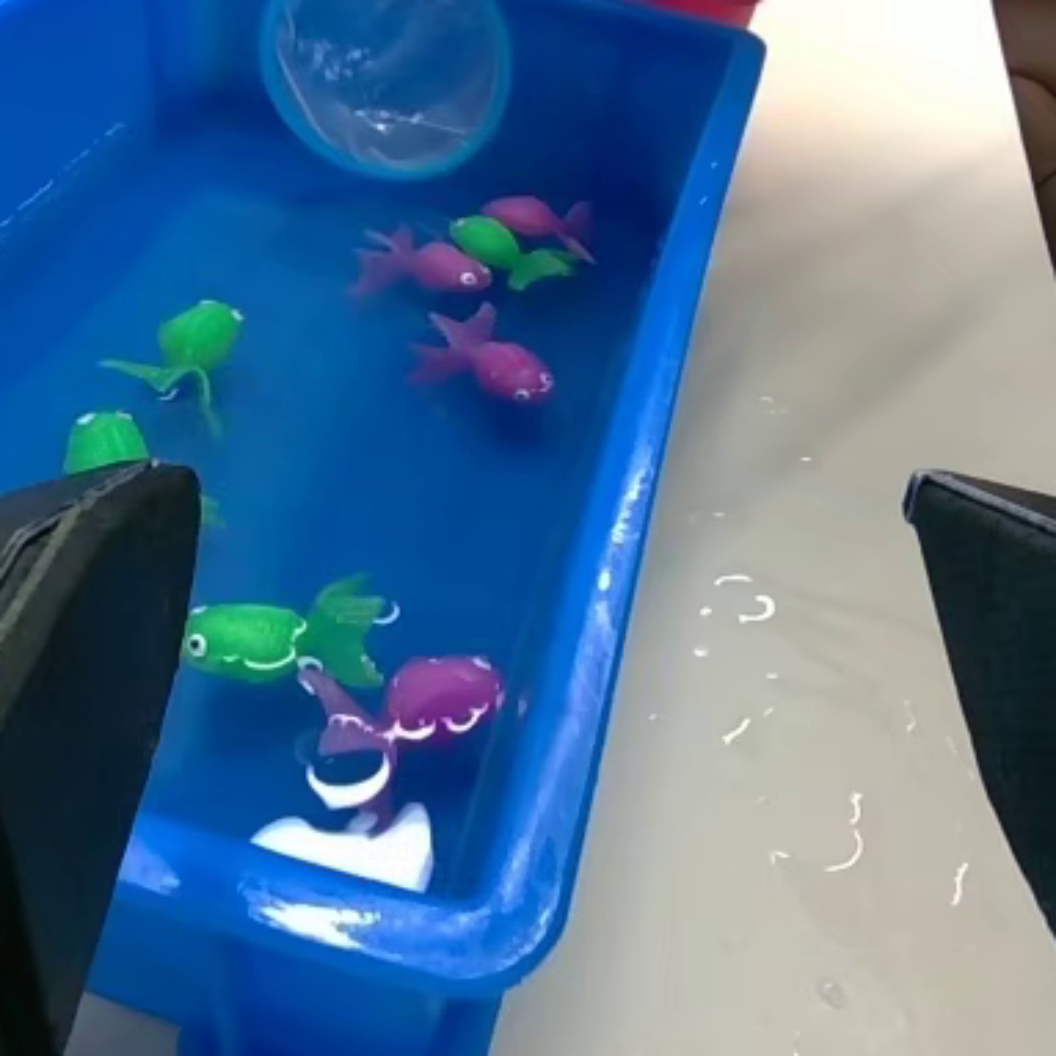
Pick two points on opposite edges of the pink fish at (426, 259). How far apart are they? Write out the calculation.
Actual size ≈ 3.2 cm
Endpoints: (359, 261), (469, 258)
Size in the image = √((469 - 359)² + (261 - 258)²) = 110 px
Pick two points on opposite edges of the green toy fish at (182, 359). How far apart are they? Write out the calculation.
Actual size ≈ 2.7 cm
Endpoints: (161, 395), (217, 304)
Size in the image = √((217 - 161)² + (395 - 304)²) = 107 px
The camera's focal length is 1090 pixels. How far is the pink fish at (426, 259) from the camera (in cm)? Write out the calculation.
Distance from the camera = focal length × actual size / size in the image = 1090 × 3.2 / 110 = 31.7 cm
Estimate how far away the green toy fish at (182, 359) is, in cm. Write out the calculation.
Distance from the camera = focal length × actual size / size in the image = 1090 × 2.7 / 107 = 27.5 cm
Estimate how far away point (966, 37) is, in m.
0.609
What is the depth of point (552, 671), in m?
0.157
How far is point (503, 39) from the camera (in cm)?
31.3
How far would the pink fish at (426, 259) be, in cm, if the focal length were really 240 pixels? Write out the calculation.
Distance from the camera = focal length × actual size / size in the image = 240 × 3.2 / 110 = 7.0 cm
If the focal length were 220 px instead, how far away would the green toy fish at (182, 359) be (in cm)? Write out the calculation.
Distance from the camera = focal length × actual size / size in the image = 220 × 2.7 / 107 = 5.6 cm
